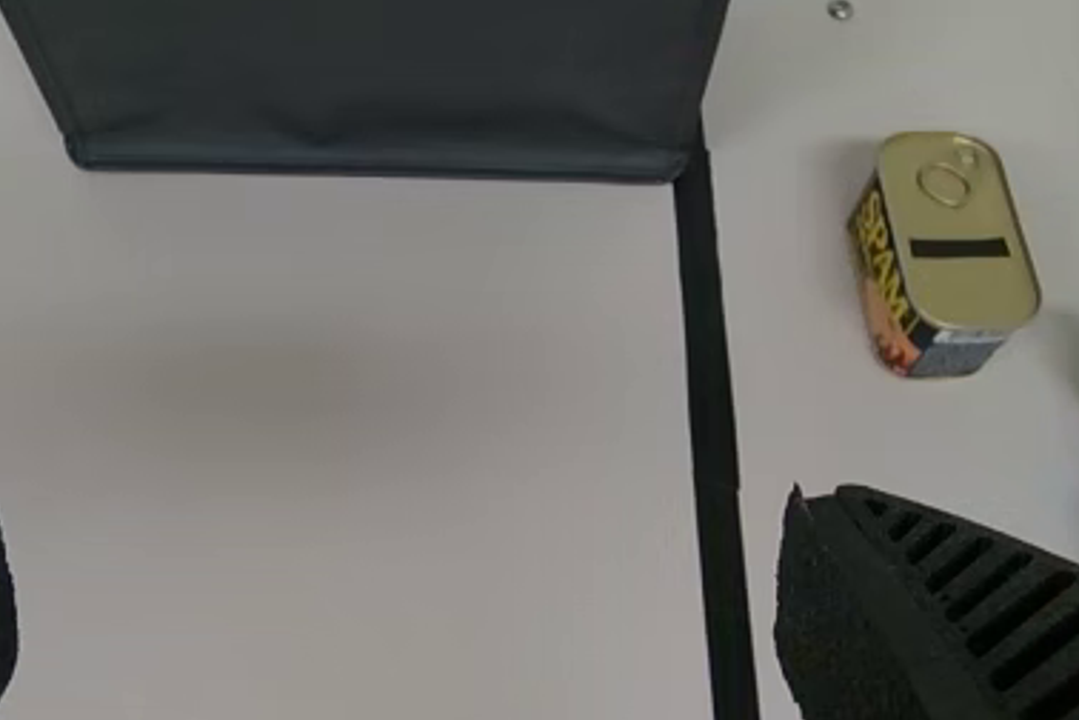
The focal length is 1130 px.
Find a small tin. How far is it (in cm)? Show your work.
Location: (934, 230)
Edges: (918, 131), (966, 372)
Size in pixels = sqrt((966 - 918)^2 + (372 - 131)^2) = 246 px
Actual size ≈ 11.0 cm
Distance from the camera = focal length * actual size / size in pixels = 1130 * 11.0 / 246 = 50.5 cm
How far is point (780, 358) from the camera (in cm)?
50.1
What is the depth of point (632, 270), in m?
0.520
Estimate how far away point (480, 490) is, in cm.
47.3
